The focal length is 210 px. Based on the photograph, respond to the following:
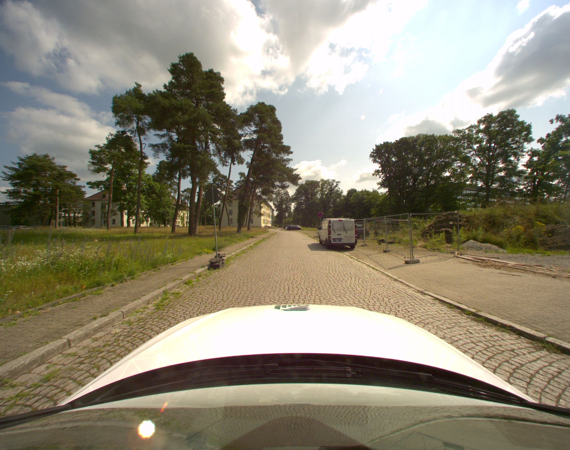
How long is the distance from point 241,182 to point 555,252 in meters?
75.6

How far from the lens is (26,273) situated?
4.53 meters

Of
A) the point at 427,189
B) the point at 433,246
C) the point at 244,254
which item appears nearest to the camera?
the point at 244,254

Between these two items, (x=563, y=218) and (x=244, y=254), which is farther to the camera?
(x=563, y=218)

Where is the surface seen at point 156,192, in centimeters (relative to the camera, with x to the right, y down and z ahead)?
(-3566, -825, 5745)

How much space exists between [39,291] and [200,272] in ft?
11.0

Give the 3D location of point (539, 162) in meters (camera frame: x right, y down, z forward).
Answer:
(49.20, -11.96, 41.88)

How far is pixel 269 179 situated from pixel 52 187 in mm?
41330

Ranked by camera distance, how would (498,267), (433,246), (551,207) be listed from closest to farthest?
(498,267), (433,246), (551,207)

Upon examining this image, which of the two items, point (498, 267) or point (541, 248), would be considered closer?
point (498, 267)

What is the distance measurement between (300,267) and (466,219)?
584 inches

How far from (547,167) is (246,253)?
5503 centimetres

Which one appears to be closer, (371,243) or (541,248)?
(541,248)

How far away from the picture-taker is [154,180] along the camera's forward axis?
56840mm

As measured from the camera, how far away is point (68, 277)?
15.5ft

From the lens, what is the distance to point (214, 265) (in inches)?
299

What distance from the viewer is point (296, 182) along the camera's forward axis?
28283mm

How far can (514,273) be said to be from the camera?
6.03 meters

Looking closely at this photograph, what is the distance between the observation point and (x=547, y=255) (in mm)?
9191

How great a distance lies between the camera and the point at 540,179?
130 feet

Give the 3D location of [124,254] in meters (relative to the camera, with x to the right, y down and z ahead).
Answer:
(-4.84, 0.91, 6.28)

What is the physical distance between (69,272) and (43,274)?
1.29 ft

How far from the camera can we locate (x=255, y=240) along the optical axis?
67.2 ft
